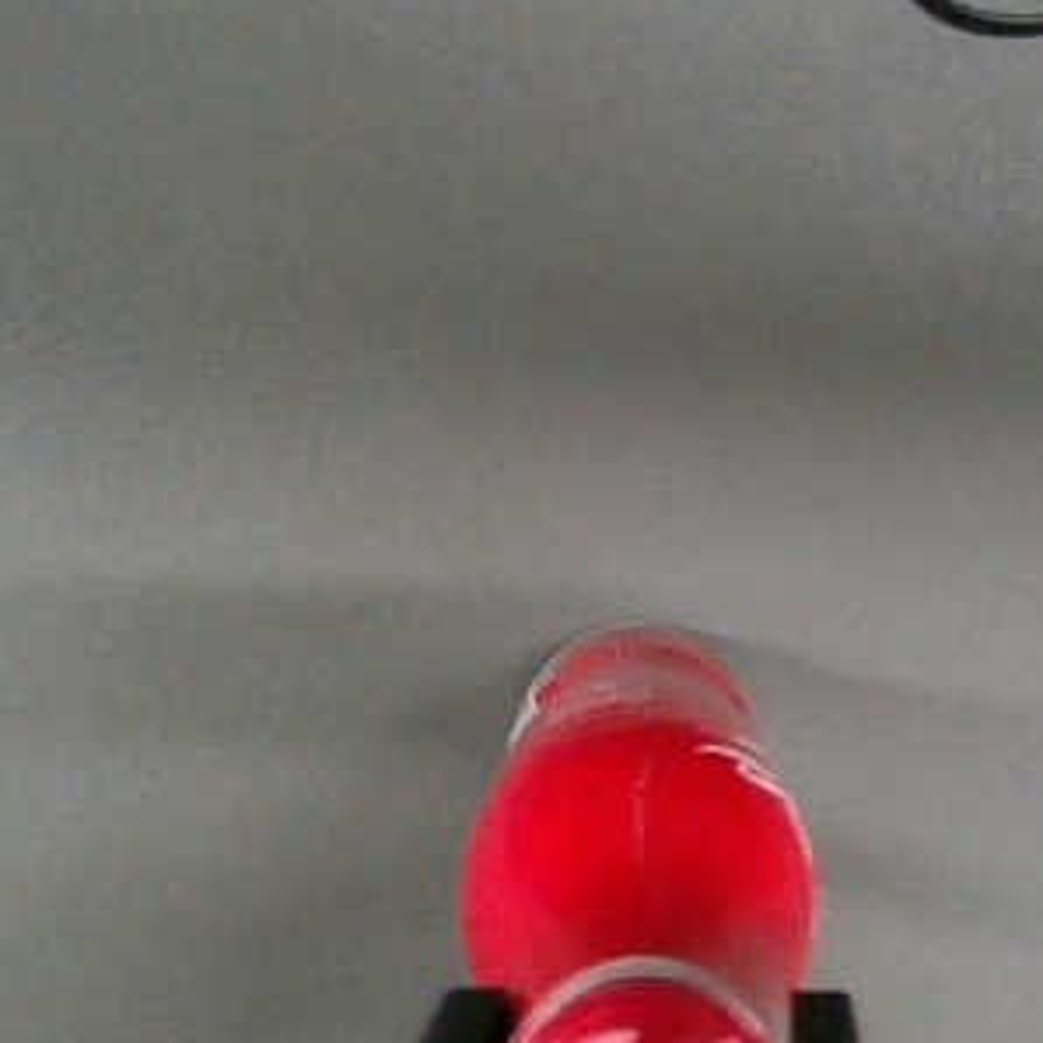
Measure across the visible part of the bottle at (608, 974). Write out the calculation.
Actual span ≈ 4.0 cm
Opposite edges: (474, 974), (803, 974)
Span in pixels = 803 - 474 = 329 px
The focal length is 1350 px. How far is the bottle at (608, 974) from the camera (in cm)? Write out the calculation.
Distance = focal length * actual span / span in pixels = 1350 * 4.0 / 329 = 16.4 cm
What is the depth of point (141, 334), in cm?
28.3
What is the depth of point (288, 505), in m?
0.288
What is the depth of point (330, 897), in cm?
29.8
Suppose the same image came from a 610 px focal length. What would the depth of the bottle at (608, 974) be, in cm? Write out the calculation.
Distance = focal length * actual span / span in pixels = 610 * 4.0 / 329 = 7.4 cm
